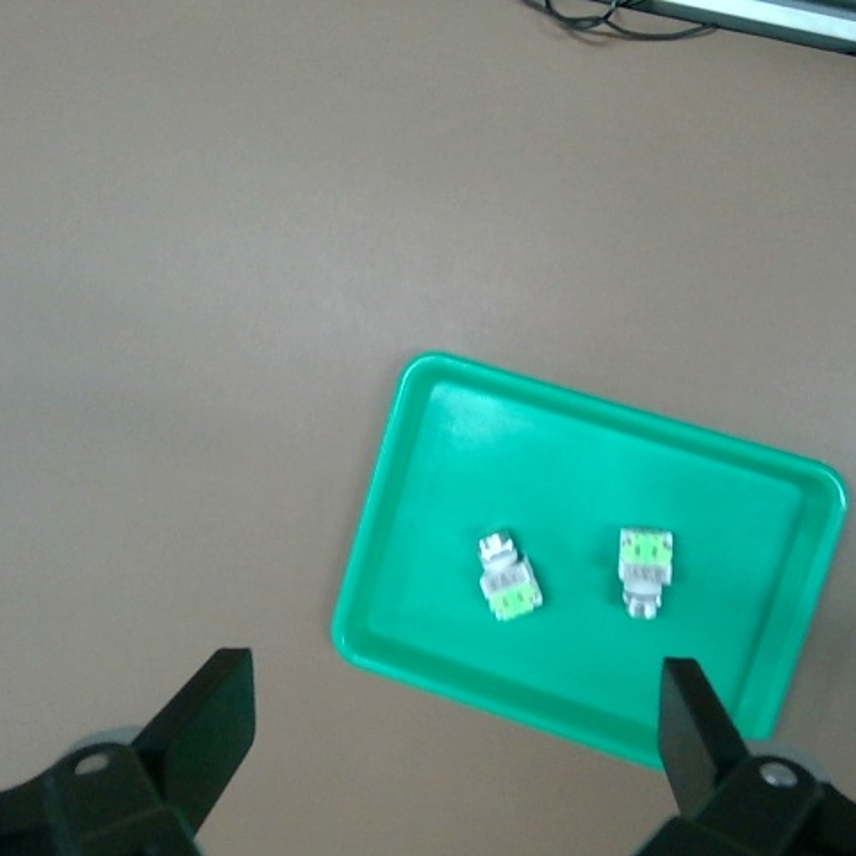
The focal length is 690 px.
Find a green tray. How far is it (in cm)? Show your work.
Pixel: (489, 450)
Edges: (365, 506), (805, 634)
Size in the image = sqrt((805 - 365)^2 + (634 - 506)^2) = 458 px
Physical size: about 33.6 cm
Depth = focal length * physical size / size in the image = 690 * 33.6 / 458 = 50.6 cm
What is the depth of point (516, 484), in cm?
53.6
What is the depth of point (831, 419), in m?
0.507
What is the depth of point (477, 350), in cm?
53.4
